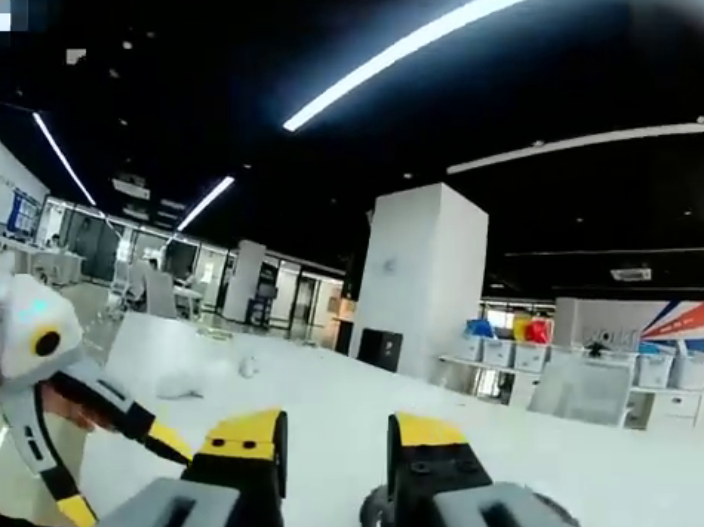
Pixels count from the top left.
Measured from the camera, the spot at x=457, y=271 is three hundred twenty-seven centimetres away.
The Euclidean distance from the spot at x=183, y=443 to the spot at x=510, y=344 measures two hundred fifty-three centimetres.
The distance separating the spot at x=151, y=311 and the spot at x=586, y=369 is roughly two hundred forty-five centimetres.
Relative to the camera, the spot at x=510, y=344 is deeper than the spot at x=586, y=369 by one hundred twenty-five centimetres.
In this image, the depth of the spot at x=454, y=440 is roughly eight centimetres.
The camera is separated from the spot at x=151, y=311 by one hundred seventy-six centimetres.
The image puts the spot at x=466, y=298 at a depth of three hundred thirty-five centimetres.
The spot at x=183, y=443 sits nineteen centimetres from the camera.
